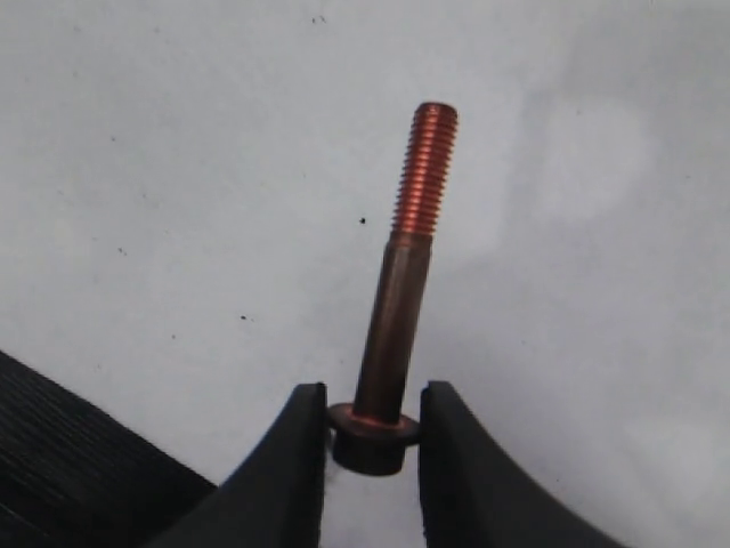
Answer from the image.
[request] Could you estimate how far the copper bolt seen at (402,274) is from the camera, in centimetres? Leave out the unit.
[reply] 9.8
[request] How far does the point at (574,528) lie from the point of view of this shot, in centimetres? Leave out the unit.
[reply] 6.4
[request] what is distance between the point at (440,407) and the copper bolt seen at (402,274)
(Unit: centimetres) Leave out the unit.
[reply] 2.3
[request] Camera distance of the point at (605,379), in centimetres? Leave out the unit.
[reply] 20.1
